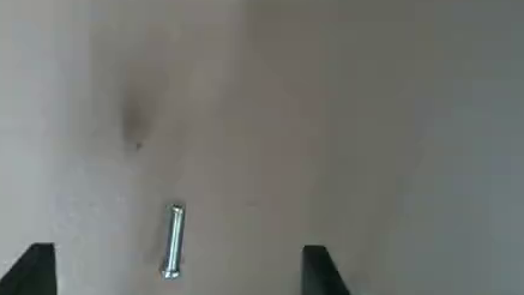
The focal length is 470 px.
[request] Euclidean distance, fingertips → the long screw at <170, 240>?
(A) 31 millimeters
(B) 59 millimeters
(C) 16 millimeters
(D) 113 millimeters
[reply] B
